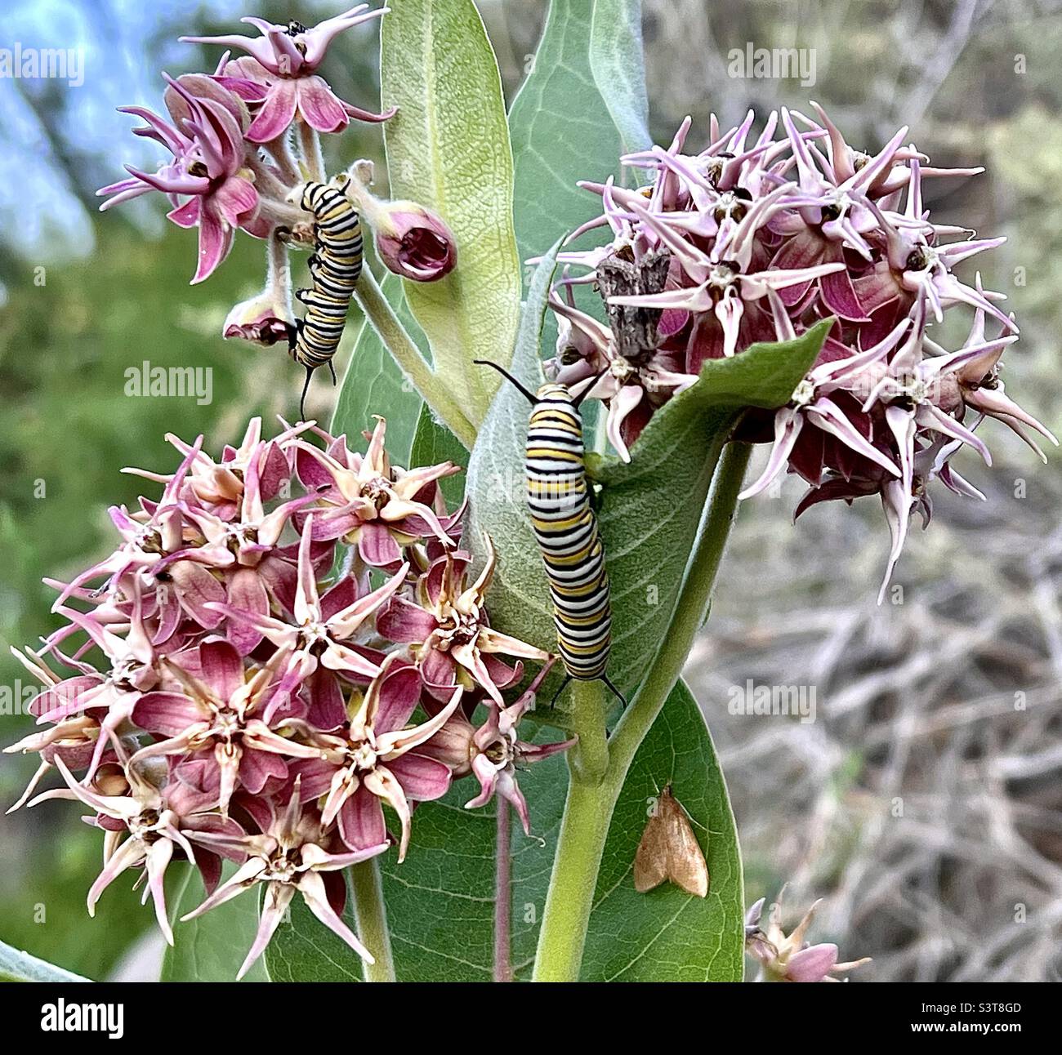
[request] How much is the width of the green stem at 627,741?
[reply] 0.009 m
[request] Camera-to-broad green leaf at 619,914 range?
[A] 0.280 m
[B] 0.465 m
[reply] A
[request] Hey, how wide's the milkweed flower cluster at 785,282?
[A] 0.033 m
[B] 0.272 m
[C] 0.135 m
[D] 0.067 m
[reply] D
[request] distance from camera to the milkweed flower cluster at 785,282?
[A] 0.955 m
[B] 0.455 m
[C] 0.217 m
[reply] C
